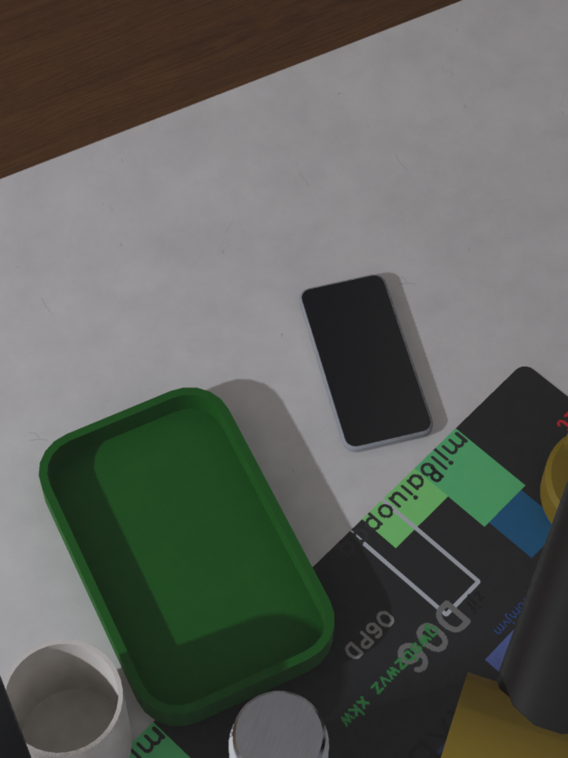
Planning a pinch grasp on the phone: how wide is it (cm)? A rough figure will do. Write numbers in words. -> seven centimetres
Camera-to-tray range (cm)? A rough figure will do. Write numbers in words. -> one hundred thirty-three centimetres
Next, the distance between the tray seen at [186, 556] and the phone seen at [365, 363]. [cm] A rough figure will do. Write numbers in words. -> twenty-one centimetres
